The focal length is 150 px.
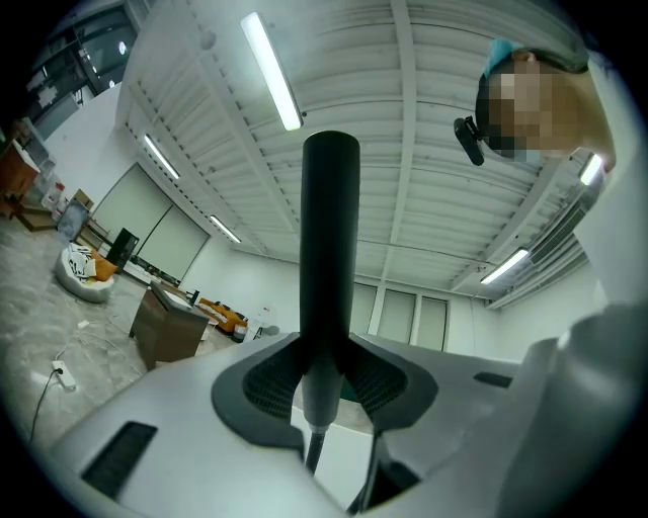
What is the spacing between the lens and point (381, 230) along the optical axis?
8.503 ft

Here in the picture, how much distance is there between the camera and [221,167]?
235.1cm

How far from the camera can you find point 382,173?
5.558 feet

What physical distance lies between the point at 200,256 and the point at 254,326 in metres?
3.321

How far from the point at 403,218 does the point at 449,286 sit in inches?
99.20

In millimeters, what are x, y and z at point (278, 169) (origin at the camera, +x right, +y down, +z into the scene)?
(-686, -1392, 2123)

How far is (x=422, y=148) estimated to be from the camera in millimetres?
1235

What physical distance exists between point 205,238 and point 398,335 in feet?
22.666

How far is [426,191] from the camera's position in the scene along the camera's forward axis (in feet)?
5.396

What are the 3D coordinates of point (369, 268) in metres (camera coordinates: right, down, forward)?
(1.226, 0.247, 4.031)

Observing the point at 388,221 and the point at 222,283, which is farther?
the point at 222,283

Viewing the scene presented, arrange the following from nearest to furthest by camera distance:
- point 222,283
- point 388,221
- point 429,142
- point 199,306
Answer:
point 429,142 < point 388,221 < point 199,306 < point 222,283

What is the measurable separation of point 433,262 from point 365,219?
1802mm

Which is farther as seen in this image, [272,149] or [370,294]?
[370,294]

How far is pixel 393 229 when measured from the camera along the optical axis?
7.471ft

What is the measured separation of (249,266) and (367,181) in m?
4.746

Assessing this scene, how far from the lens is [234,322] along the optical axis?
11.945 feet

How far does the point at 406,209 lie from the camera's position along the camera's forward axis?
6.617 feet

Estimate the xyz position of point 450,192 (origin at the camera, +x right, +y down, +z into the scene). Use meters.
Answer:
(1.571, -0.832, 1.501)

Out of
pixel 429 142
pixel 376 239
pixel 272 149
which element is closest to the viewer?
pixel 429 142

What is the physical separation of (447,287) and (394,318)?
5.064 feet

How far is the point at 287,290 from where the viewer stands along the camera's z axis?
14.491 feet

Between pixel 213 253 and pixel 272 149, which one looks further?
pixel 213 253
